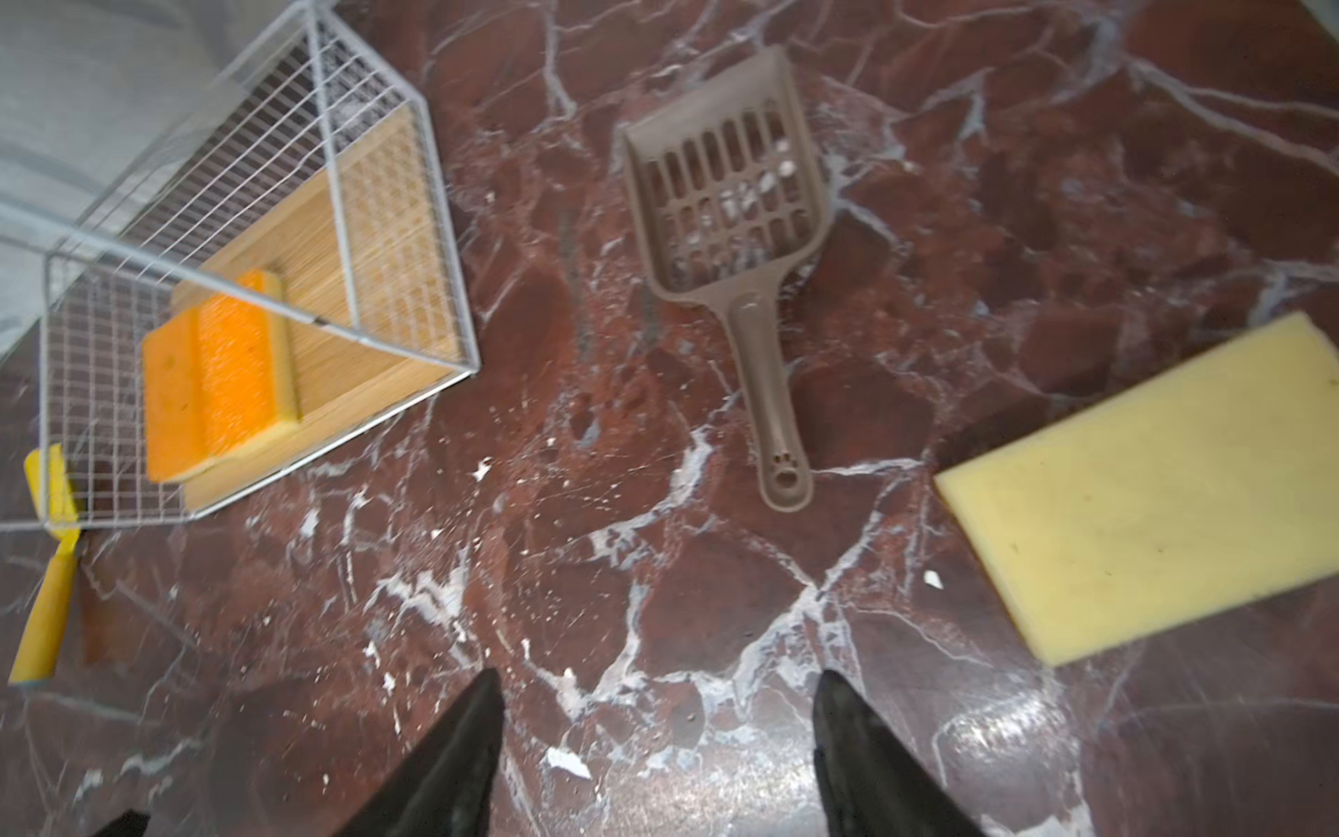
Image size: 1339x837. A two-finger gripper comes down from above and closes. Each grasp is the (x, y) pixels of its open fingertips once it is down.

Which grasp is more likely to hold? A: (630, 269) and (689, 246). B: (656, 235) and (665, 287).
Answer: A

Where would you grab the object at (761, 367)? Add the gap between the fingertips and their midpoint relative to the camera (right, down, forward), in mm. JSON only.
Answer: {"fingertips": [[695, 259], [703, 348]], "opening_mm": 45, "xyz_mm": [24, -57, 241]}

